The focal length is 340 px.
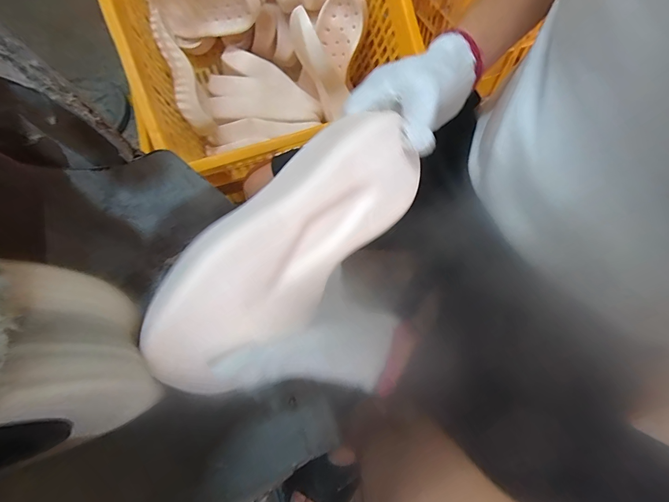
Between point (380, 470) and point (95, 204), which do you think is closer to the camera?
point (380, 470)

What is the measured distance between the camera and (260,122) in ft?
2.698

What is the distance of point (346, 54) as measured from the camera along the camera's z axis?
2.467 feet

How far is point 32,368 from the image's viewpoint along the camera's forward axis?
160mm

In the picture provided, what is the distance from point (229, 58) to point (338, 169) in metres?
0.727

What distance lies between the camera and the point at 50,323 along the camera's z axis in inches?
6.94

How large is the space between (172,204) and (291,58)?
54.1 centimetres

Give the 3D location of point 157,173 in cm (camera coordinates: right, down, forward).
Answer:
(-23.6, -10.3, 45.5)

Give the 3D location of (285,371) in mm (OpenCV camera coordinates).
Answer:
(-36, 89, 253)

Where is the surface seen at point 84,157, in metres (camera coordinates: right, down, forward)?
(-0.296, -0.111, 0.407)

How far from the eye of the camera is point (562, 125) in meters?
0.268

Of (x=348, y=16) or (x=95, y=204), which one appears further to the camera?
(x=348, y=16)

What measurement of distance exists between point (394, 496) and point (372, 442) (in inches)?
4.20

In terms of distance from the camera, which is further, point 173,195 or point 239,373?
point 173,195

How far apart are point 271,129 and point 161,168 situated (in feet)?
1.388

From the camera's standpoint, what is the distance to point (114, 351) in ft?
0.666

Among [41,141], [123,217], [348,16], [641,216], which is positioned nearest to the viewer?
[641,216]

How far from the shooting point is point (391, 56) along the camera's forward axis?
670mm

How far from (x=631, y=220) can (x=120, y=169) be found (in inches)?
20.31

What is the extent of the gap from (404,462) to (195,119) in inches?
28.81

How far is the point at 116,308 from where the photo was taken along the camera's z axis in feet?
0.736

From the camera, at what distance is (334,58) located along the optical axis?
769 millimetres

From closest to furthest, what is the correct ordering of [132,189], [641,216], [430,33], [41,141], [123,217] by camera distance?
1. [641,216]
2. [41,141]
3. [132,189]
4. [123,217]
5. [430,33]
